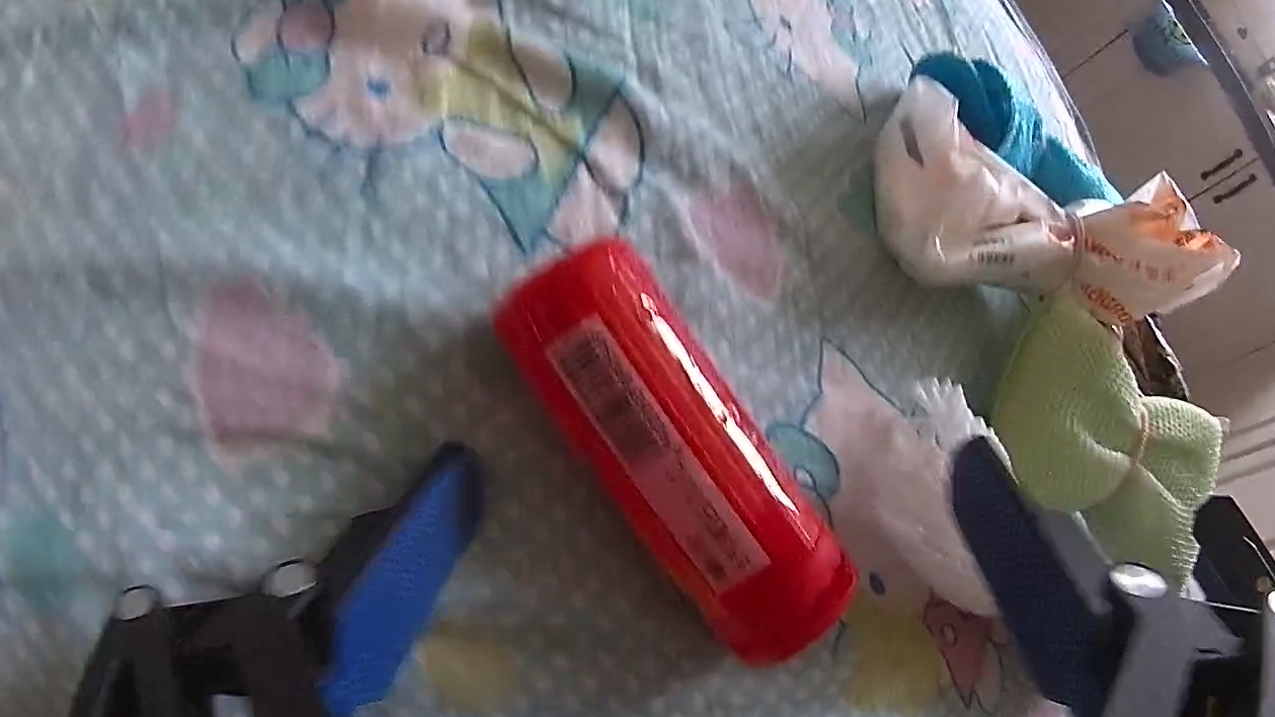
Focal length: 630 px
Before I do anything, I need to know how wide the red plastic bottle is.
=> Roughly 2.9 cm.
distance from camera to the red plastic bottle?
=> Roughly 11.0 cm.
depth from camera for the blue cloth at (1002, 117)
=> Roughly 23.8 cm.
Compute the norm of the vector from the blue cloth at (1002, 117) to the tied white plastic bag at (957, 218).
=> Roughly 8.8 cm.
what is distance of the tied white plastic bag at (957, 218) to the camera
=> Roughly 18.3 cm.
